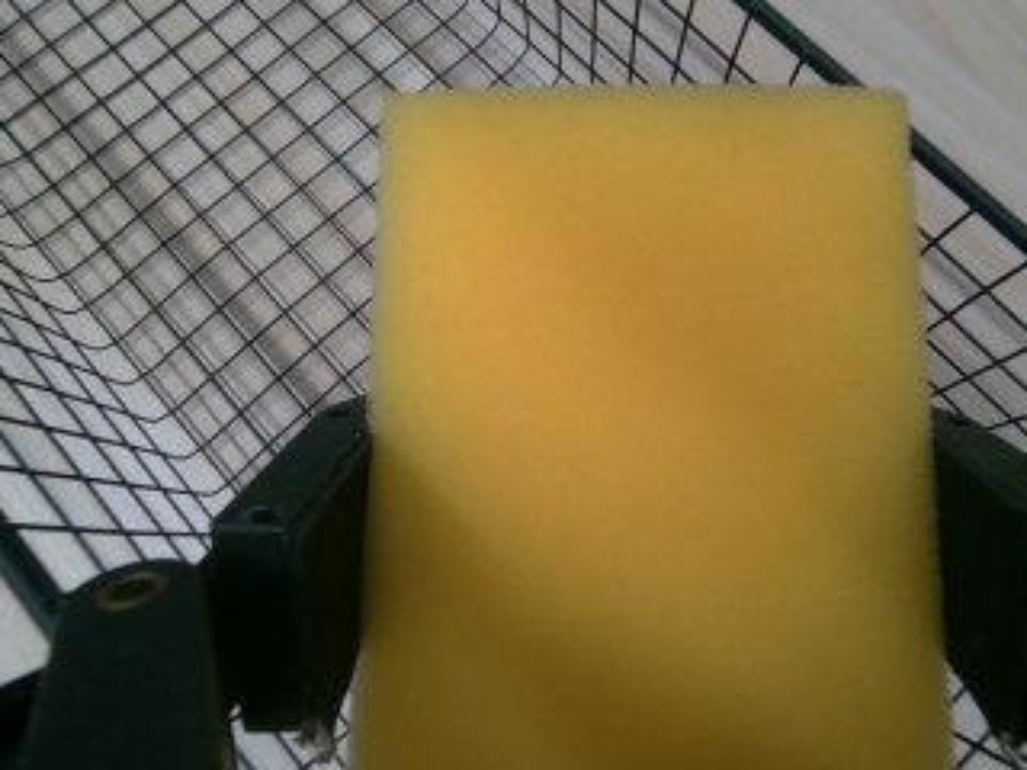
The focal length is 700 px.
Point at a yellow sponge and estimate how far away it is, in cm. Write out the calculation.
Location: (649, 569)
Edges: (373, 429), (925, 429)
Size in the image = 925 - 373 = 552 px
Physical size ≈ 6.4 cm
Depth = focal length · physical size / size in the image = 700 · 6.4 / 552 = 8.1 cm
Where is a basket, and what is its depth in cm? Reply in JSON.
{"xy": [136, 139], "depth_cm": 20.1}
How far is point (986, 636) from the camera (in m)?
0.072
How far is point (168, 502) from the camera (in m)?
0.178
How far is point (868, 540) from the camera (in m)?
0.078
